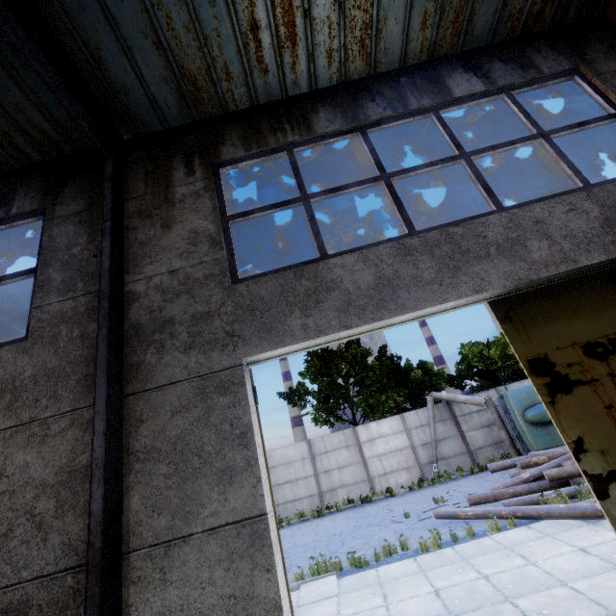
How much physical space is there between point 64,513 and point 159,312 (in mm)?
2008

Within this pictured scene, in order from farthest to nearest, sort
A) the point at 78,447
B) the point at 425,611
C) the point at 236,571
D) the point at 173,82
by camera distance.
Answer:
the point at 425,611 > the point at 173,82 > the point at 78,447 > the point at 236,571

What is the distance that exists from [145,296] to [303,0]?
4.28 meters

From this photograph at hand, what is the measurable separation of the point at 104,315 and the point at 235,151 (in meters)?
2.86

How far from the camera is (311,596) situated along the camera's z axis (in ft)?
23.7

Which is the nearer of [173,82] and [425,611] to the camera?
[173,82]

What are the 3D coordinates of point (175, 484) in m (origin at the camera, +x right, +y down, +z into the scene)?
(-1.19, 1.59, 2.77)

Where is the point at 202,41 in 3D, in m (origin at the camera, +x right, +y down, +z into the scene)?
(-1.40, -3.53, 4.08)

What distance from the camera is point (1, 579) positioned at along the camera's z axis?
261 centimetres

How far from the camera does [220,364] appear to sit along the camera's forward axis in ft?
10.5

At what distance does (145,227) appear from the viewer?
4051mm

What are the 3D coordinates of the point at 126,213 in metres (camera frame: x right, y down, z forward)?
(-2.47, -1.29, 4.19)

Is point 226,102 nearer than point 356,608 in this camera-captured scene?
Yes

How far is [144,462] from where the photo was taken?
2875 millimetres

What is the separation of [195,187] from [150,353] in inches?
93.1

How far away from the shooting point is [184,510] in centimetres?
268

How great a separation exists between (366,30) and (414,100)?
117 cm

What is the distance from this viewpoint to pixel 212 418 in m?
2.98

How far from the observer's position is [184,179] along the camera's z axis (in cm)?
435

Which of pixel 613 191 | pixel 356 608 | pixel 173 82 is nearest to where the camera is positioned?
pixel 613 191

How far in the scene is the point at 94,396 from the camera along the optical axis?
2924 millimetres

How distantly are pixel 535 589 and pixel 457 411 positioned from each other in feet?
45.0

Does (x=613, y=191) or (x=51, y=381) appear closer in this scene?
(x=51, y=381)
